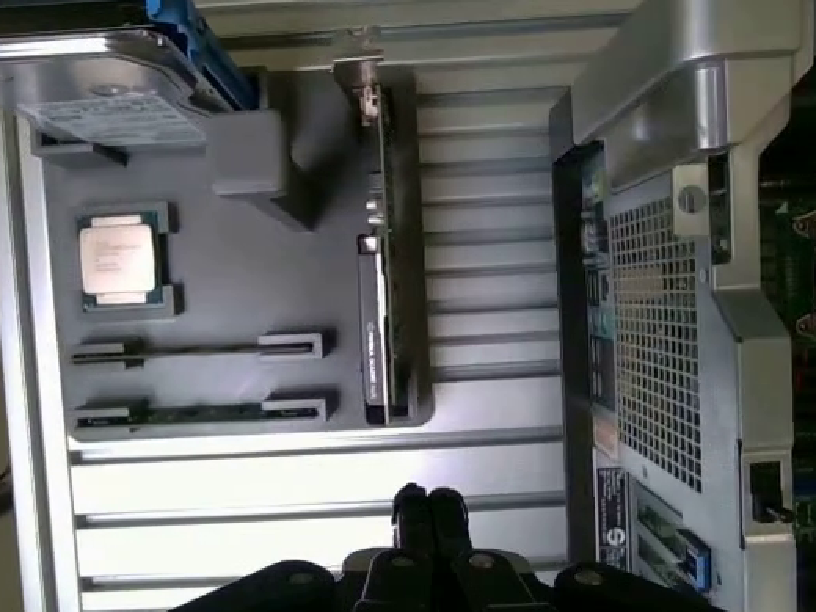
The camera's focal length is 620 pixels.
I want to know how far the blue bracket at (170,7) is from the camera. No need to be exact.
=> 8 inches
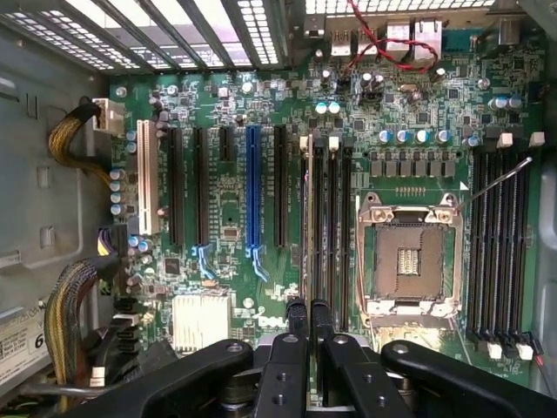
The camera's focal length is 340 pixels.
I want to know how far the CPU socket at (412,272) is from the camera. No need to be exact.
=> 10 inches
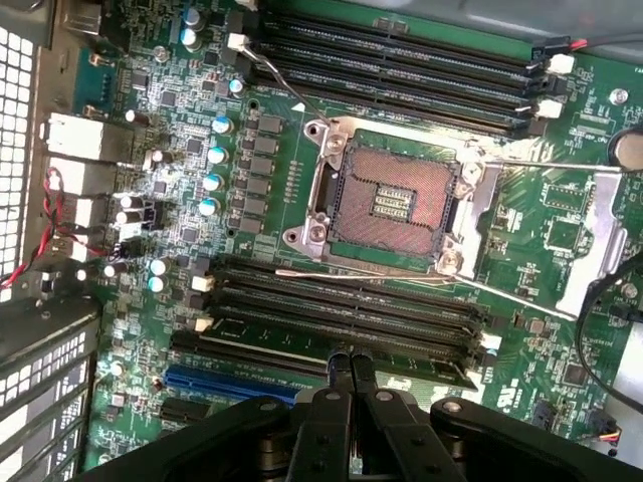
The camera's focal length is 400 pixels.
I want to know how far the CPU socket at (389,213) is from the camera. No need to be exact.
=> 8 inches
